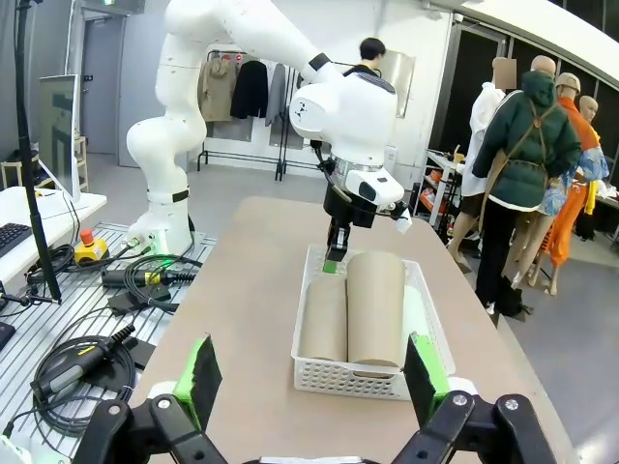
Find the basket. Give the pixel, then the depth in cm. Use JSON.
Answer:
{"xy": [363, 379], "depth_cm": 41.8}

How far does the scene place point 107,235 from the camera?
99.5 cm

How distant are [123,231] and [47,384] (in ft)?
2.200

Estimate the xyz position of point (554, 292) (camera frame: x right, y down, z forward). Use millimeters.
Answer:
(2110, 414, 2502)

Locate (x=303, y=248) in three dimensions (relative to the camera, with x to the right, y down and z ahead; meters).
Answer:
(-0.018, 0.010, 0.816)

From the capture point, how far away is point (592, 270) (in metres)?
3.112

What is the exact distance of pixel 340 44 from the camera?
351.5 centimetres

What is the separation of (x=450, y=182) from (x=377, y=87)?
109.37 inches

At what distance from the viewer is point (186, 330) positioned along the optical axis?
516mm

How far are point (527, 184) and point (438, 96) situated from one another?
265.5 centimetres

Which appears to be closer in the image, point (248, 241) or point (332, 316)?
point (332, 316)

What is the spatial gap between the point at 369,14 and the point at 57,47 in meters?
3.337

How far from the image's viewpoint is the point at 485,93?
6.290ft

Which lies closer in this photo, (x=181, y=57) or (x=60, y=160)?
(x=181, y=57)

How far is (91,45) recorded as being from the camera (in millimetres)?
3590

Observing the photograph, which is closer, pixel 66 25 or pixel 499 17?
pixel 66 25

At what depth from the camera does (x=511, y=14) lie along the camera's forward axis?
302.0 cm

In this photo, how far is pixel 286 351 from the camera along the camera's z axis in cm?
51.1
